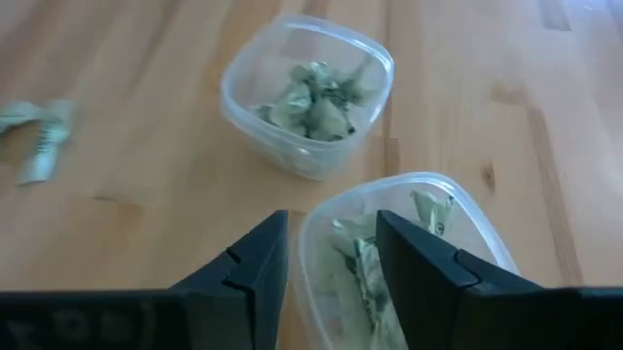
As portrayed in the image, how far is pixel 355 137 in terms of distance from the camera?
160 mm

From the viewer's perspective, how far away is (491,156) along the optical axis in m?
0.219

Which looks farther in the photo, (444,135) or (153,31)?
(153,31)

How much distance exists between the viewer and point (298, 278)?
178 mm

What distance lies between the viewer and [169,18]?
274mm

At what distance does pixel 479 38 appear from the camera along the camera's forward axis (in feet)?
0.906

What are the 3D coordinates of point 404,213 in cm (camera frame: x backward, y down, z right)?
(-14.5, 1.8, 4.4)

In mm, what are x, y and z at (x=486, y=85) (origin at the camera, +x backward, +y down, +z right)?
(-251, -72, 141)

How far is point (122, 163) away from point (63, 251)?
0.061m

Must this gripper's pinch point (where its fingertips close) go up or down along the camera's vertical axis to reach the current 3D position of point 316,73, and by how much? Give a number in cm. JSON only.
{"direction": "up", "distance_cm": 7.6}

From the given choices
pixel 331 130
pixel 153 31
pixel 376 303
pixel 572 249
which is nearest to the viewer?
pixel 376 303

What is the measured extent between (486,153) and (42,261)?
0.285m

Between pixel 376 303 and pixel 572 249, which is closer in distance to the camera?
pixel 376 303

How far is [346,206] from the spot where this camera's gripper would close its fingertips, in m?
0.034

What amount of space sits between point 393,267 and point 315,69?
12.8 cm

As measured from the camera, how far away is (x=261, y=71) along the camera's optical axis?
0.678 ft

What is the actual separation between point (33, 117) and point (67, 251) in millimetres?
106

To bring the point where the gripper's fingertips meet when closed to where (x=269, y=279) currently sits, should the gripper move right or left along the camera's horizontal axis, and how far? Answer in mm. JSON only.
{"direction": "left", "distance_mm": 19}

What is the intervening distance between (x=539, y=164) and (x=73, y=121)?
328 mm

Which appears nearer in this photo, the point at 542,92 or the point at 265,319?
the point at 265,319

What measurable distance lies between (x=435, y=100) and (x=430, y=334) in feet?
0.673

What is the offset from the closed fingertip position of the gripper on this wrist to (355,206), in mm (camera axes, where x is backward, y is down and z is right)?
(-34, -4, 10)

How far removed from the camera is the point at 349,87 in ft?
0.568

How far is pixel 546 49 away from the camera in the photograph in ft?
0.893

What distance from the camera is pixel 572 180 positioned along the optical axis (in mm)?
213

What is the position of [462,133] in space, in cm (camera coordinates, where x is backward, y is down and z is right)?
(-22.8, -3.0, 11.1)

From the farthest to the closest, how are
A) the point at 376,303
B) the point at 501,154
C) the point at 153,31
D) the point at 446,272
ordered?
the point at 153,31 → the point at 501,154 → the point at 376,303 → the point at 446,272
